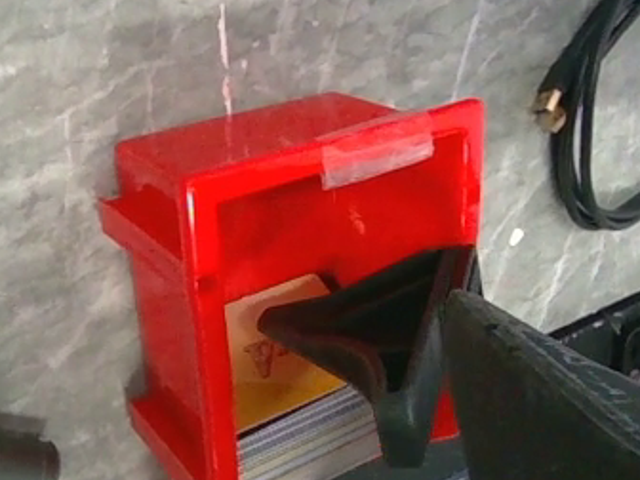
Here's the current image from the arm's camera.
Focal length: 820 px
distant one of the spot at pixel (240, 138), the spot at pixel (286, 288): the spot at pixel (286, 288)
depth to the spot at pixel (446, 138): 294 mm
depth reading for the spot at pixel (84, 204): 300 mm
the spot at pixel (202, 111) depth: 317 mm
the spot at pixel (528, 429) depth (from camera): 111 mm
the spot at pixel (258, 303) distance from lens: 347 mm
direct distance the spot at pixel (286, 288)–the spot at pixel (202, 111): 85 mm
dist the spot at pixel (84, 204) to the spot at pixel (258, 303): 87 mm
